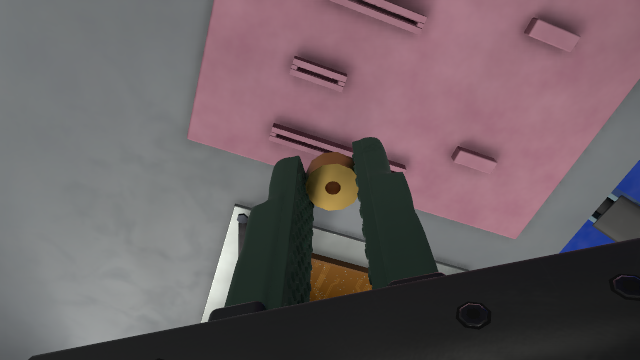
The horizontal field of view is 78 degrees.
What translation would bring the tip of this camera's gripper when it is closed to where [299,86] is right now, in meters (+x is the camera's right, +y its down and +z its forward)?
(-0.018, -0.057, 0.107)

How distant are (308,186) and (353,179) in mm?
16

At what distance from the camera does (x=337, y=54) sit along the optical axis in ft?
0.817

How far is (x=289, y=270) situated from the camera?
0.099m

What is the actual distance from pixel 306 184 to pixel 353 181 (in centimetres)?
1.7

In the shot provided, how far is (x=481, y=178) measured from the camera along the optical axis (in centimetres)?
29.4

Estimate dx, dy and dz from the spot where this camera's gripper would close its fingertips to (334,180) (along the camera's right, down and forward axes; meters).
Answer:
(0.001, 0.004, -0.012)

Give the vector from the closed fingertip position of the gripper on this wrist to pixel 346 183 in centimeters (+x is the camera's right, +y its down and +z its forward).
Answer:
(0.5, 0.5, -1.1)

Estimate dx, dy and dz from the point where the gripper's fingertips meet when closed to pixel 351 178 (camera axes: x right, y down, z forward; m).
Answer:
(0.006, 0.003, -0.012)

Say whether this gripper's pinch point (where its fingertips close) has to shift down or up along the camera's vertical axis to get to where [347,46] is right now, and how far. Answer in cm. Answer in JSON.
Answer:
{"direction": "up", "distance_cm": 7.9}

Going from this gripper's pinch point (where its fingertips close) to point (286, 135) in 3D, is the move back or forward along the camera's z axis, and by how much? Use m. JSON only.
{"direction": "forward", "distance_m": 0.117}

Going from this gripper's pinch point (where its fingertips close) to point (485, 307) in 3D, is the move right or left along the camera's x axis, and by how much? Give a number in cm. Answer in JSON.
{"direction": "right", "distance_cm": 1.9}

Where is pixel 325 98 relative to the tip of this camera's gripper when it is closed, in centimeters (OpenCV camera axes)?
(-0.1, -5.0, 11.1)

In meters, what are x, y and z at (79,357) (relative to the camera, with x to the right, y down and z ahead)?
(-0.043, 0.032, 0.071)

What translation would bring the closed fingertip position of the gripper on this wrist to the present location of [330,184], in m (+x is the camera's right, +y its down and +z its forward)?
(-0.001, 0.006, -0.003)

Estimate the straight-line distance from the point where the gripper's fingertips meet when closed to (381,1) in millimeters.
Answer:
126

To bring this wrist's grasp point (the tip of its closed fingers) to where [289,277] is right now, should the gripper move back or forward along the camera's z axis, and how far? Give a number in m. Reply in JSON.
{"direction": "back", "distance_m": 0.057}

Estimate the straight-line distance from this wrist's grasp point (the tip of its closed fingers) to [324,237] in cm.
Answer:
18.1

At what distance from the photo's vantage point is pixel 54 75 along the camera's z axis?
0.863 feet

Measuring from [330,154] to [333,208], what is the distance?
0.020m
